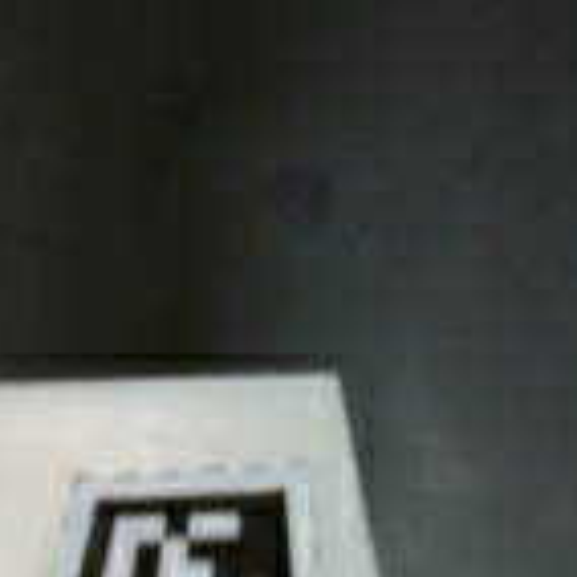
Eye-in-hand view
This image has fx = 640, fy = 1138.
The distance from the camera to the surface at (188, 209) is 13.2 centimeters.
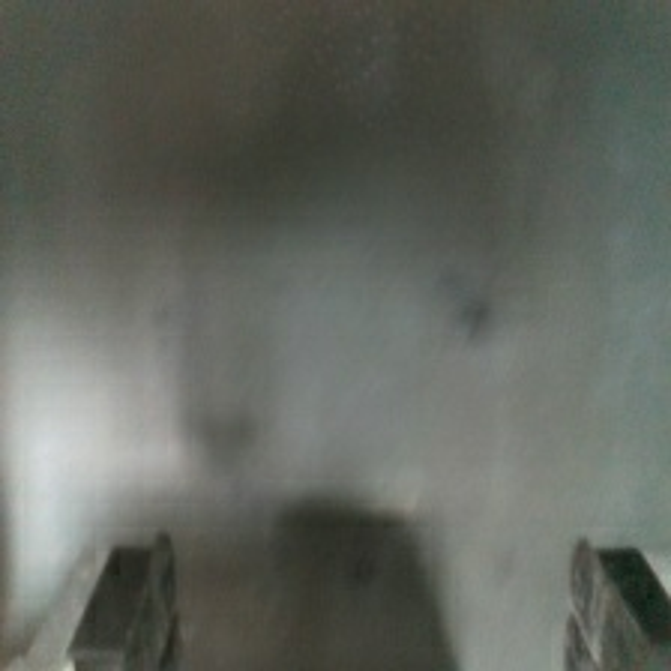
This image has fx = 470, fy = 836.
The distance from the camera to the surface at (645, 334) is 11.5 centimeters.
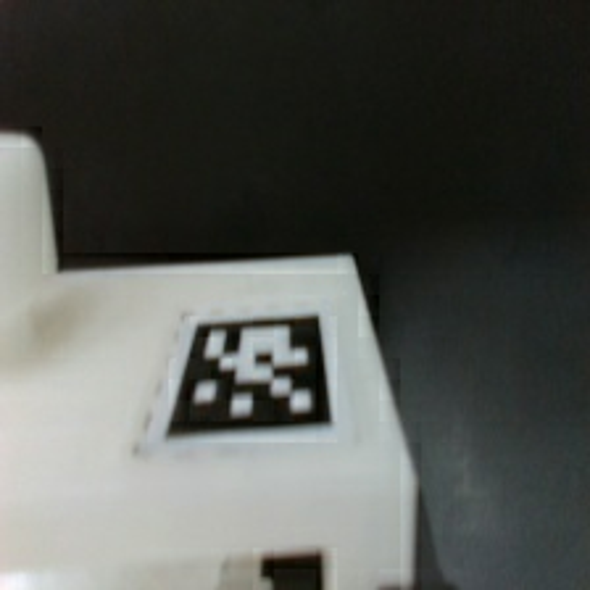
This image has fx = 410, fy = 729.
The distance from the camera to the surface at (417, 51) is 8.6 centimeters.
